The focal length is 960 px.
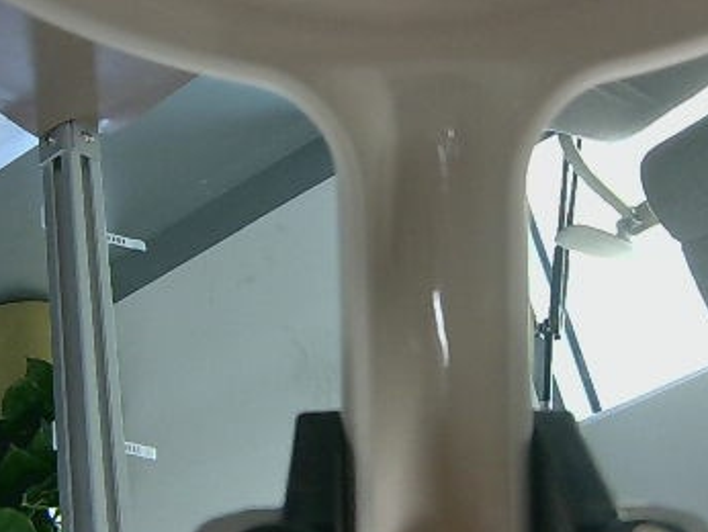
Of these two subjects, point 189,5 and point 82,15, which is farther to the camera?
point 189,5

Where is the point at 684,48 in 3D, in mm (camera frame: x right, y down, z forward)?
(53, -35, 152)

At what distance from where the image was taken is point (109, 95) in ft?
2.192

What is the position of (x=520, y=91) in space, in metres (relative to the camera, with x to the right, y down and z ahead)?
(0.027, -0.028, 0.154)

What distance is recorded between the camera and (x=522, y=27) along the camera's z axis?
7.11 inches

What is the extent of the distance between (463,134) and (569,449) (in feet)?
0.170

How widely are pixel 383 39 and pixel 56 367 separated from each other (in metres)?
0.491

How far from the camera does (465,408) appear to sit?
147 millimetres

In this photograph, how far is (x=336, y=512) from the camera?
121 mm

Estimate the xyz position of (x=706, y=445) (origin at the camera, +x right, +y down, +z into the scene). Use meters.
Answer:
(0.667, 0.338, 1.812)

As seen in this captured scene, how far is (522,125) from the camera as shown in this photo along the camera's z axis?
15.3 centimetres

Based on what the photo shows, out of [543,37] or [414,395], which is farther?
[543,37]

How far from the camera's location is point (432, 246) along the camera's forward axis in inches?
5.91

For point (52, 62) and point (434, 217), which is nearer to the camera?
point (434, 217)

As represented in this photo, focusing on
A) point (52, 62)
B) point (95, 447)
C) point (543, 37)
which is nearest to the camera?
point (543, 37)

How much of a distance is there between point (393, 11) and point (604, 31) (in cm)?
4.9

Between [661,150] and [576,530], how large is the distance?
148.1 centimetres

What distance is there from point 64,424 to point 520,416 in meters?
0.500

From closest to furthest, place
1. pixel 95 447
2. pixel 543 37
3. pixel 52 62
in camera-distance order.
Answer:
pixel 543 37 → pixel 95 447 → pixel 52 62

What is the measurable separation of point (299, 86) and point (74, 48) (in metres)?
0.512

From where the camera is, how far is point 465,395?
14.7cm

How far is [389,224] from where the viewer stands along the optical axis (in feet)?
0.497

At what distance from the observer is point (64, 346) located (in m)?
0.615
